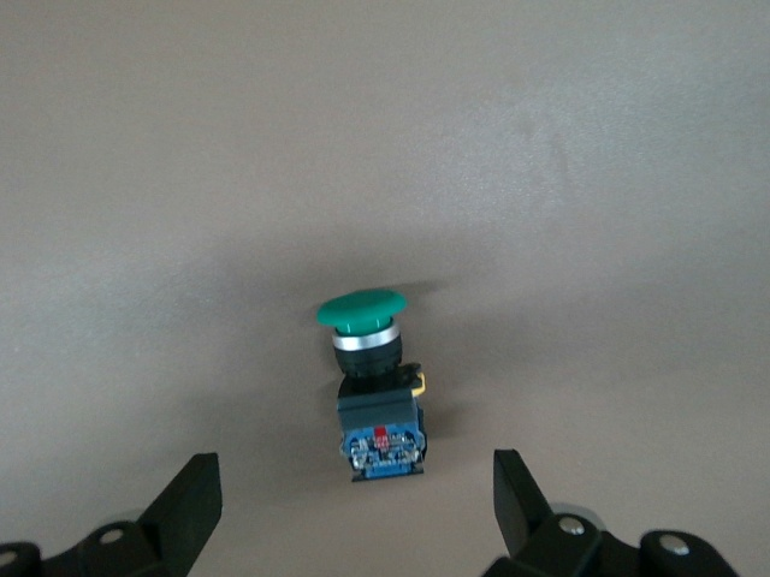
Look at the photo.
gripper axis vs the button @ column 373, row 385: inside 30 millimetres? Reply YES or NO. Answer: YES
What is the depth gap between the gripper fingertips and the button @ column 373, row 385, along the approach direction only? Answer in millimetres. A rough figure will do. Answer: Approx. 34 millimetres
